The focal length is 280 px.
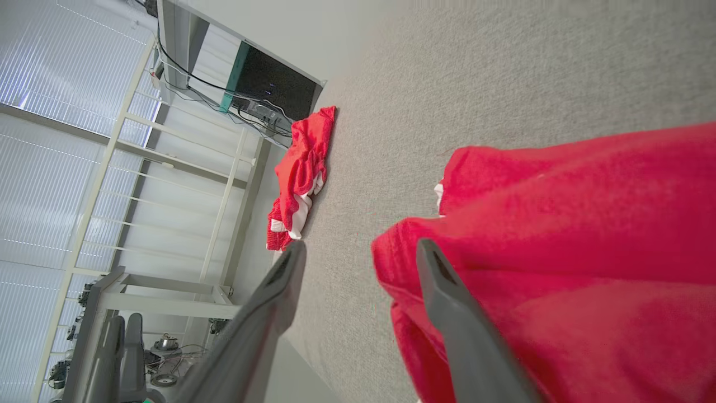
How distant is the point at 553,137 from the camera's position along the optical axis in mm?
131

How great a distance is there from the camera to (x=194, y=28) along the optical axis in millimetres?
1097

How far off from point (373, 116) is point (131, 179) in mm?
2405

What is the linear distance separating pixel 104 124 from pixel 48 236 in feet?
2.773

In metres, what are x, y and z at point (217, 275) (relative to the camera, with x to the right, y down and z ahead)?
(-1.177, 0.436, 2.306)

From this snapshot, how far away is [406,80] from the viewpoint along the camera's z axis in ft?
0.843

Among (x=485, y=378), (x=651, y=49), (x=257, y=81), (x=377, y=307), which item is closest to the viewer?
(x=485, y=378)

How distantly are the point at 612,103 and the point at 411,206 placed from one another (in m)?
0.121

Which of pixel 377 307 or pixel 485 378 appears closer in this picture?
pixel 485 378

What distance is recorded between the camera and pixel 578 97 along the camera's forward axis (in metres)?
0.125

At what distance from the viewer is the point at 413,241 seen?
134 millimetres

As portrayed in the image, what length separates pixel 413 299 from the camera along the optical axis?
0.125 metres

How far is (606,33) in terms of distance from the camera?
121 millimetres

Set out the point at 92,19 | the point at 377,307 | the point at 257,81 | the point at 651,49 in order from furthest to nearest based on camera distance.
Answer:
the point at 92,19, the point at 257,81, the point at 377,307, the point at 651,49

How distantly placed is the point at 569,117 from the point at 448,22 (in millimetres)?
160

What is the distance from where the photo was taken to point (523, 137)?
5.66 inches

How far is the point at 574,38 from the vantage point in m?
0.133

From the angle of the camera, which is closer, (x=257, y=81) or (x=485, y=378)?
(x=485, y=378)

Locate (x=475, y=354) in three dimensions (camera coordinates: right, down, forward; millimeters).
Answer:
(28, 31, 65)

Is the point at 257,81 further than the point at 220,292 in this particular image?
No

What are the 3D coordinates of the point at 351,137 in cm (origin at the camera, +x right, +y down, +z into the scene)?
(-0.8, -10.2, 32.8)

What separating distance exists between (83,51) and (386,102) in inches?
104.18

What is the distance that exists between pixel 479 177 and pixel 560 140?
0.039m
